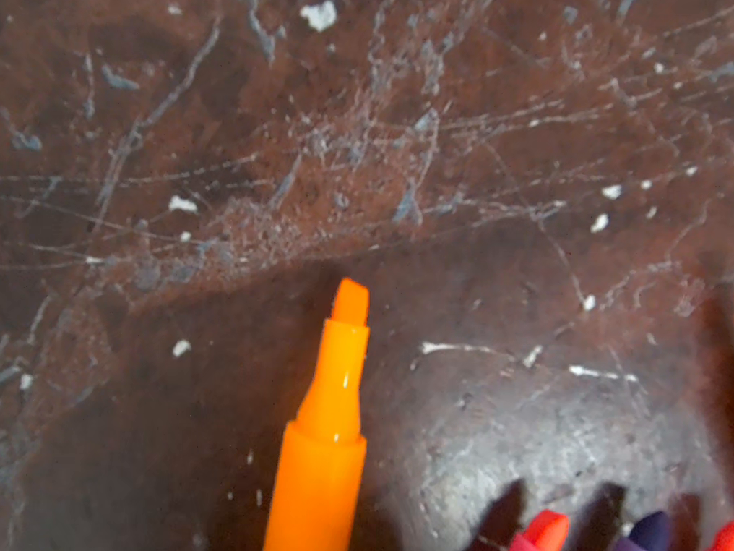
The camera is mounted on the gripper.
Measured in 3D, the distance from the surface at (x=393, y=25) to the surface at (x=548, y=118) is 0.03 m.
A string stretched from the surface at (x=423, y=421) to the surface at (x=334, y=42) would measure 0.07 m.
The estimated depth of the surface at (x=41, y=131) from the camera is 0.09 m.
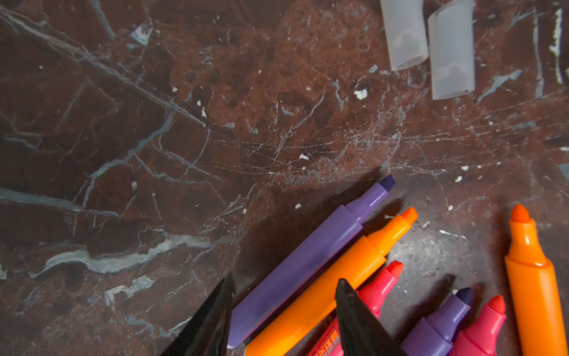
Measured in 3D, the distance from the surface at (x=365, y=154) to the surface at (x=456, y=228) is 0.06 m.
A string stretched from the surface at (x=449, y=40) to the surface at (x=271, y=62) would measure 0.08 m.
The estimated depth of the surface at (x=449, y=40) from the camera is 0.09 m.
